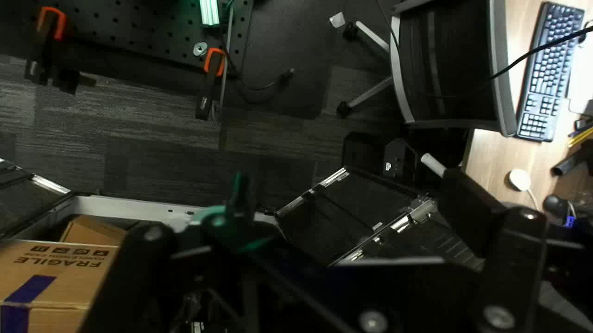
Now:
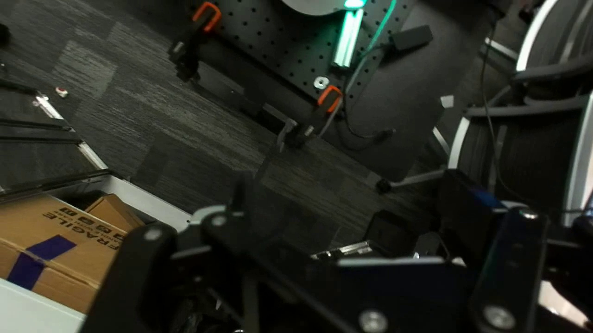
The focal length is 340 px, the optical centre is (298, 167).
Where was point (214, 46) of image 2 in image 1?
[77, 50]
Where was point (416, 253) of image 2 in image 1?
[387, 163]
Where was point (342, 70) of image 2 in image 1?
[215, 28]
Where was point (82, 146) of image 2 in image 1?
[35, 179]
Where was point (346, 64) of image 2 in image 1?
[216, 20]
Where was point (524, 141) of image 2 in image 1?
[450, 23]
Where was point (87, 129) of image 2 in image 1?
[35, 160]
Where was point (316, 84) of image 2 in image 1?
[195, 52]
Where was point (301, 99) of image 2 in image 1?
[189, 72]
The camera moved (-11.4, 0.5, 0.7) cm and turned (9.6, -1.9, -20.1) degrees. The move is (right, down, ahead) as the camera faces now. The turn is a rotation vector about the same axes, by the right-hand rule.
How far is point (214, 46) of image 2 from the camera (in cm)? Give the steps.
In image 1: (77, 50)
Lens distortion: small
Without the rotation = (77, 50) rotated by (-9.6, 1.9, 20.1) degrees = (144, 51)
Parallax in x = 144 − 214 = -70 px
Pixels from centre = 144 − 298 = -154 px
Depth = (focal length × move right − pixels from centre × move ahead) ÷ parallax = (340 × (-11.4) − (-154) × 0.7) ÷ (-70) = (-3876 − (-107.8)) ÷ (-70) = -3768.2 ÷ (-70) = 53.8 cm
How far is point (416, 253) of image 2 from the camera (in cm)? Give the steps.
In image 1: (387, 163)
Lens distortion: small
Without the rotation = (387, 163) rotated by (-9.6, 1.9, 20.1) degrees = (387, 253)
Parallax in x = 387 − 416 = -29 px
Pixels from centre = 387 − 298 = 89 px
Depth = (focal length × move right − pixels from centre × move ahead) ÷ parallax = (340 × (-11.4) − 89 × 0.7) ÷ (-29) = (-3876 − 62.3) ÷ (-29) = -3938.3 ÷ (-29) = 135.8 cm
